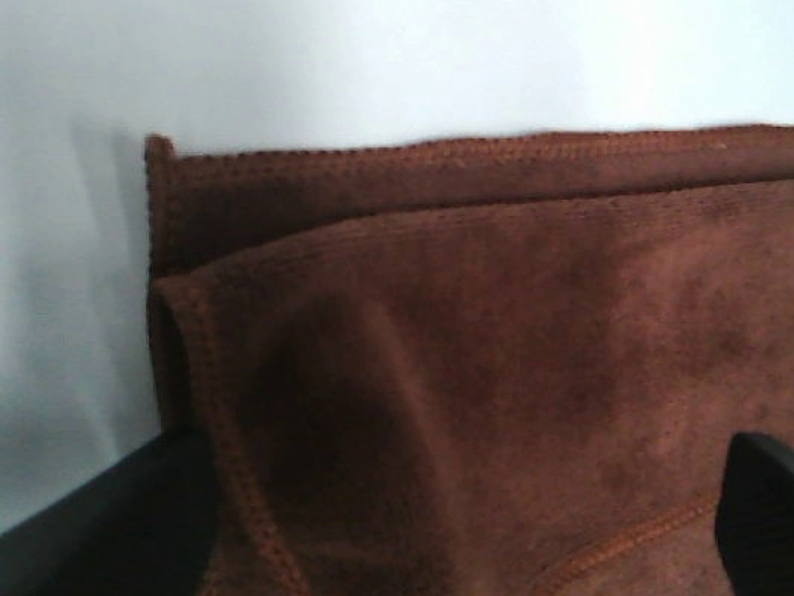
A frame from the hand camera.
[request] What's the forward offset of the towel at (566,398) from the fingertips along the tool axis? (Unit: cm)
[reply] 4.8
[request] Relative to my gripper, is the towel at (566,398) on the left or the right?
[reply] right
